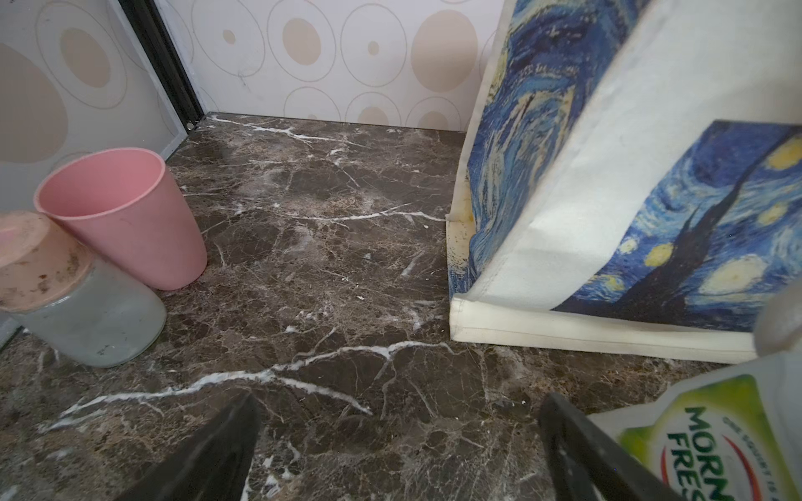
(1) Would the test x > width / 2 evaluate to true for the pink cup seen at column 112, row 195? Format: JSON
Solution: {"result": "no"}
(2) With col = int(2 * x / width), which index would the pink cup seen at column 112, row 195 get, column 0 or column 1? Format: JSON
Solution: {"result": "column 0"}
(3) A curtain is lowered over the photo from its top edge. Which of the cork-topped jar seen at column 68, row 294 or the pink cup seen at column 112, row 195 gets covered first? Format: JSON
Solution: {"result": "the pink cup"}
